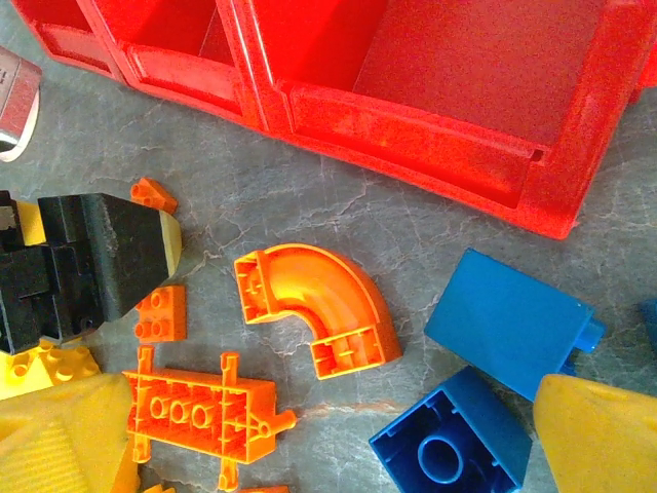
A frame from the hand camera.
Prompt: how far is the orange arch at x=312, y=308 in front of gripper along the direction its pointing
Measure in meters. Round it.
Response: That'd be 0.08 m.

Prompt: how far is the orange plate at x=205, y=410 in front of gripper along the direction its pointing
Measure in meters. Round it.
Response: That'd be 0.07 m.

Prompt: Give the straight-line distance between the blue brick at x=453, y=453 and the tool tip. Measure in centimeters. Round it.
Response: Around 6 cm, I'd say.

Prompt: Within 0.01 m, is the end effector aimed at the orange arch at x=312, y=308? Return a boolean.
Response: false

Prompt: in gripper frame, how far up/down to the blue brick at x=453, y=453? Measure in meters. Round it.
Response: The TCP, moving up or down in the gripper frame to center on the blue brick at x=453, y=453, needs to go 0.04 m down.

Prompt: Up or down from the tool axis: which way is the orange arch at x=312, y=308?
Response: To aim directly at the orange arch at x=312, y=308, the end effector must shift, in its own frame, down.

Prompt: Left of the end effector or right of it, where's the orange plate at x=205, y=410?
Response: Left!

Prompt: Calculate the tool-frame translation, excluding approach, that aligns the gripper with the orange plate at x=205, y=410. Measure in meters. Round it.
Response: Go 0.06 m to the left and 0.08 m down.

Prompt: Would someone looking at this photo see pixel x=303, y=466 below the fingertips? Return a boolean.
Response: True.

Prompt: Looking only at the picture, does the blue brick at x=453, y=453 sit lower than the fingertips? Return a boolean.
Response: True.

